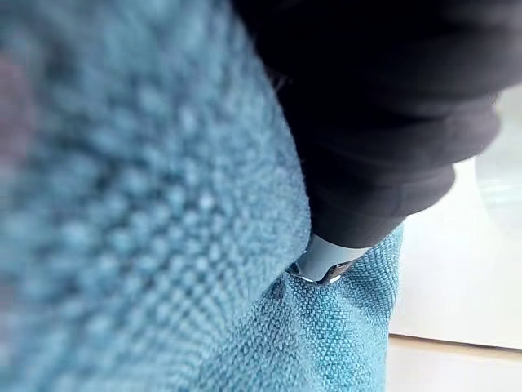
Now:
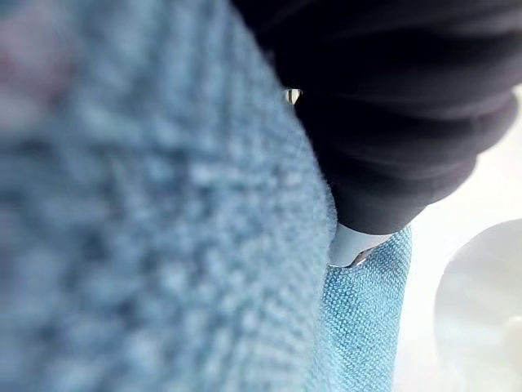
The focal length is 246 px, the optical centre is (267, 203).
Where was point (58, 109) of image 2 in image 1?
out of view
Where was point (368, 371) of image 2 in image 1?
out of view
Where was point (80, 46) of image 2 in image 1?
out of view
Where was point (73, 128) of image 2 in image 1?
out of view
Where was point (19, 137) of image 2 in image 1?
out of view
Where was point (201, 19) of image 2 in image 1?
out of view
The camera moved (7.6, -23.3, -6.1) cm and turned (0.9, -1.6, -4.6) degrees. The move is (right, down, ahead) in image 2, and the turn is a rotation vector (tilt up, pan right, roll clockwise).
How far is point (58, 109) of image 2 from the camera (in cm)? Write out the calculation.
In image 1: out of view, so can't triangulate
Depth: about 2.9 cm
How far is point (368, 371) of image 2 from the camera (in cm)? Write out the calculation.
In image 1: out of view, so can't triangulate
Depth: about 10.0 cm
